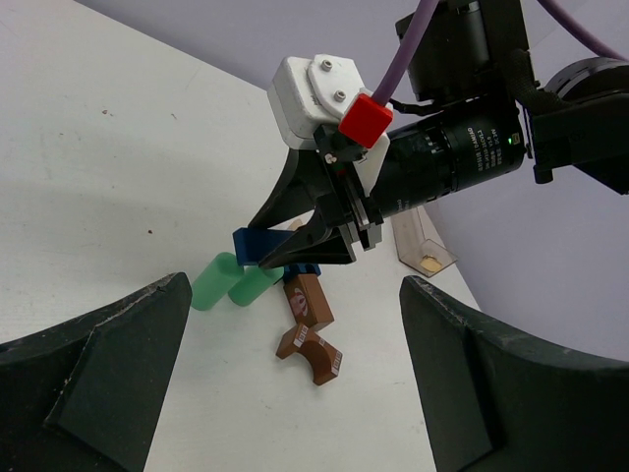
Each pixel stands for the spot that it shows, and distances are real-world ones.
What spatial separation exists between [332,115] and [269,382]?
27.1cm

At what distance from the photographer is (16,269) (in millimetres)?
284

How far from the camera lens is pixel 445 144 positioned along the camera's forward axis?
0.813ft

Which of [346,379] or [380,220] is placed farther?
[346,379]

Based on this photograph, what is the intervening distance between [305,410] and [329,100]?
0.30 meters

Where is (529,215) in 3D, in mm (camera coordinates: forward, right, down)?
(777, 451, -49)

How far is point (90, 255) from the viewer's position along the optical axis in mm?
327

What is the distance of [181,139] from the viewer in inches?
19.09

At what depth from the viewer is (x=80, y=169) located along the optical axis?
36.8cm

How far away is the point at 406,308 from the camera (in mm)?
142

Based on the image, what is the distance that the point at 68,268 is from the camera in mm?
308

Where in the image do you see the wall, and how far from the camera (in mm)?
(246, 25), 606 mm

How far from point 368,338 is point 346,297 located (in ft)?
0.20

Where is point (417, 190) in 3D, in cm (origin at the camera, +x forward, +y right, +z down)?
(25.6, 7.3, -3.3)

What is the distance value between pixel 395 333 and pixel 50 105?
49.1 centimetres

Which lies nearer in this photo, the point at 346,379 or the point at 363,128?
the point at 363,128

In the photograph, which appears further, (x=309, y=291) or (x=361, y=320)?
(x=361, y=320)

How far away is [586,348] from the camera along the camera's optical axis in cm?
68.0
